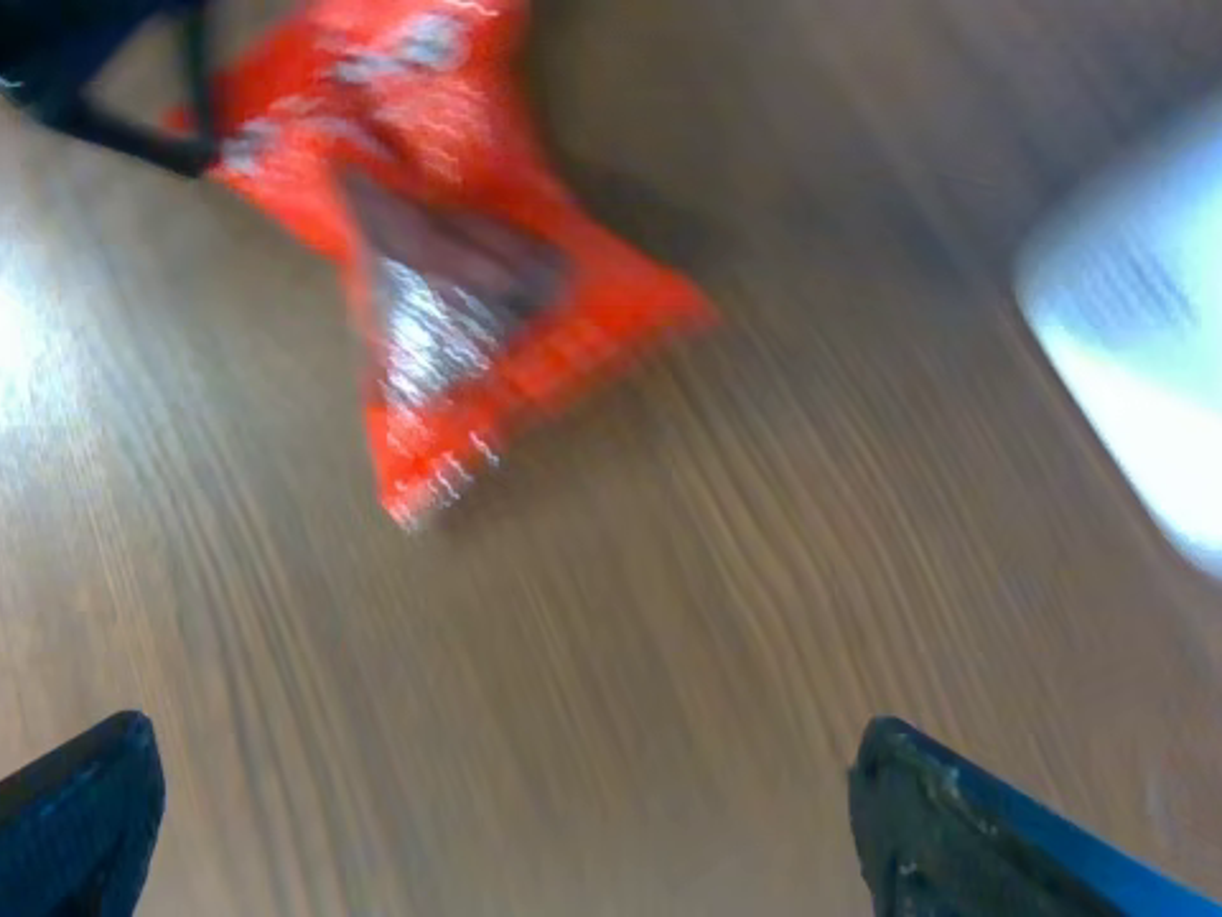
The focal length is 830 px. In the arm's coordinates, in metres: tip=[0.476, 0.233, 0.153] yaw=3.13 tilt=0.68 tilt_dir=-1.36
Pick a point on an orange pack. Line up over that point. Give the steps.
Orange pack: at (383, 151)
Going straight down, the gripper lands at: (598, 694)
Gap right in the picture ≈ -0.060 m
Gap up in the picture ≈ 0.163 m
Picture right, in the arm's axes = (cos(yaw), sin(yaw)) = (cos(3.13), sin(3.13)) = (-1.000, 0.012)
Picture up, in the arm's axes = (-sin(yaw), cos(yaw)) = (-0.012, -1.000)
Move = gap right * picture right + gap up * picture up = -0.060 * (-1.000, 0.012) + 0.163 * (-0.012, -1.000) = (0.058, -0.164) m
Target = tip + move = (0.476, 0.233) + (0.058, -0.164) = (0.534, 0.069) m
Length of the move = sqrt(0.058^2 + (-0.164)^2) = 0.174 m
Lined up already (within 0.02 m)? 0.174 >= 0.02, so no
